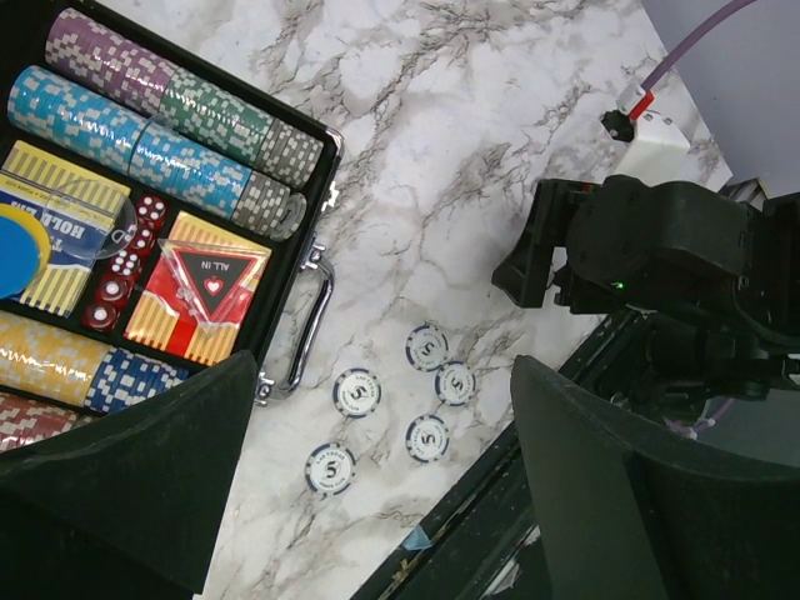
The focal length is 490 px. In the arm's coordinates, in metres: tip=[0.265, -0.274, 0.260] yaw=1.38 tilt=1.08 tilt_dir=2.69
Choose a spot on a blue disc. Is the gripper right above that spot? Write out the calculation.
Blue disc: at (15, 250)
Spot straight below the gripper: (256, 374)
Error right in the picture: about -0.145 m
Error up in the picture: about 0.070 m
Picture right, in the arm's axes = (cos(yaw), sin(yaw)) = (cos(1.38), sin(1.38)) = (0.190, 0.982)
Picture up, in the arm's axes = (-sin(yaw), cos(yaw)) = (-0.982, 0.190)
Move = error right * picture right + error up * picture up = -0.145 * (0.190, 0.982) + 0.070 * (-0.982, 0.190) = (-0.096, -0.129) m
New position = tip + move = (0.265, -0.274) + (-0.096, -0.129) = (0.169, -0.403) m
Distance to move = sqrt((-0.096)^2 + (-0.129)^2) = 0.161 m
Lined up (within 0.02 m)? 0.161 >= 0.02, so no
